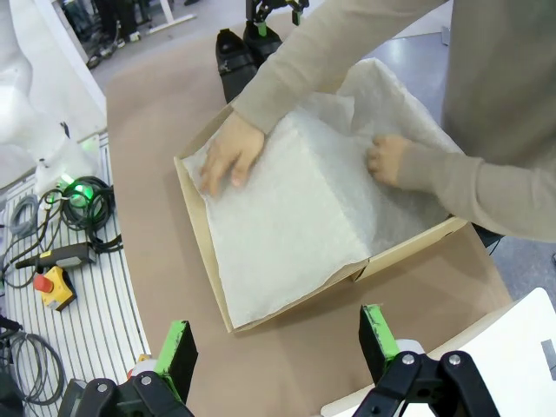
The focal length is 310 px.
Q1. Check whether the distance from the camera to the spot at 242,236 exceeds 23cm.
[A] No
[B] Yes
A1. B

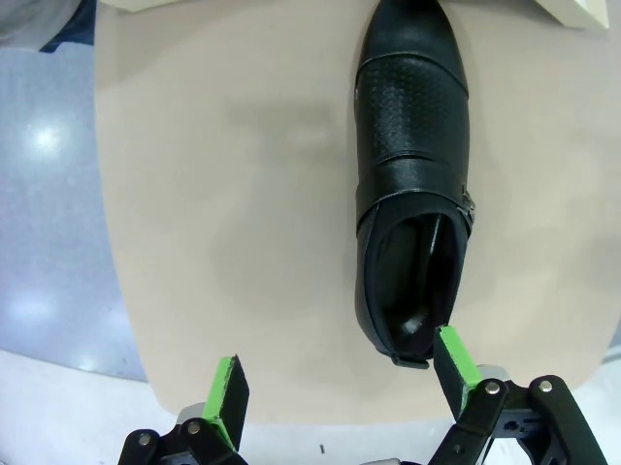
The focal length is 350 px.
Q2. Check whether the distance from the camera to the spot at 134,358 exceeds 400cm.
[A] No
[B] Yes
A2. A

